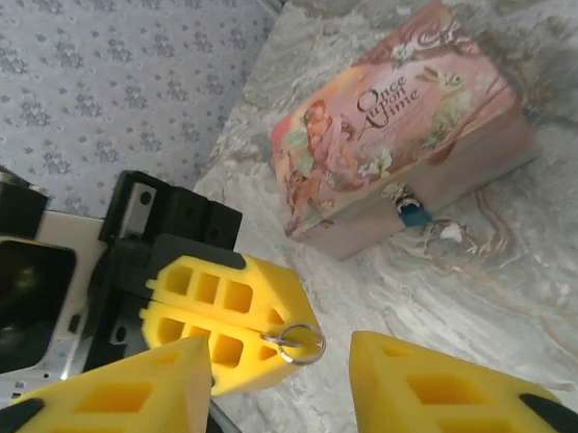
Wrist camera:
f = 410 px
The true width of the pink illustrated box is 24.3 cm.
